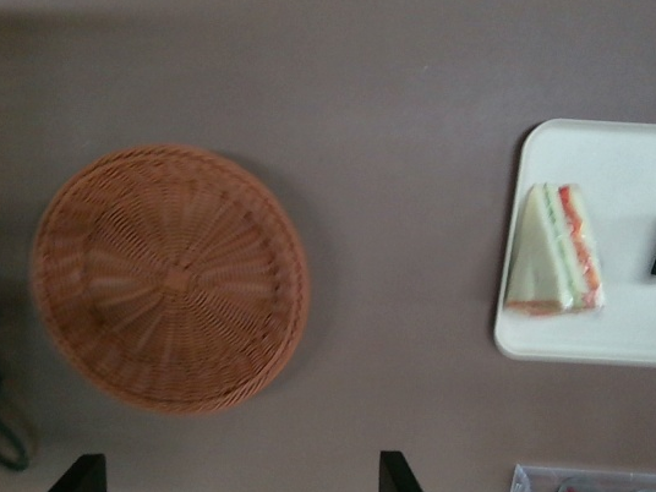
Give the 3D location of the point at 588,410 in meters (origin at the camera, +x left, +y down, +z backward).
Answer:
(-0.315, 0.200, -0.575)

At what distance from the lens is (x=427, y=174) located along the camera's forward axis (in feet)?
1.708

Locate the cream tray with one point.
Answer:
(650, 335)

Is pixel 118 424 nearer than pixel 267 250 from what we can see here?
No

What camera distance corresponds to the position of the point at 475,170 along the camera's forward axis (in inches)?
20.50

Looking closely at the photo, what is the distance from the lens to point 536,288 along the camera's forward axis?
1.675ft

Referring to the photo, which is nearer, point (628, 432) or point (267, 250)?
point (267, 250)

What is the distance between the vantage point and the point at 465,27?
49.3cm

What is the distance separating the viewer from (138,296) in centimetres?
53.3

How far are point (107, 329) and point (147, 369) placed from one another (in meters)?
0.065

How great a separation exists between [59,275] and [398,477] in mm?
484

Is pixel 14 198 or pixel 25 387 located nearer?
pixel 14 198

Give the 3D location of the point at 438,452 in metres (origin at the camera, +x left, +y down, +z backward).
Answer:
(-0.138, 0.258, -0.585)

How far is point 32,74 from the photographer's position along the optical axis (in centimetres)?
49.6

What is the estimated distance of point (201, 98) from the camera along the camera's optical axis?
19.78 inches

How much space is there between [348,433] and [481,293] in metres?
0.236

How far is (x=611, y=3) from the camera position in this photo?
0.490 meters

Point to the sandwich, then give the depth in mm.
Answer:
[552, 253], 500 mm

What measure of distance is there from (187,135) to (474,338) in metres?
0.396

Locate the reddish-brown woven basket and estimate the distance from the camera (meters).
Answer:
(168, 280), 0.530 meters
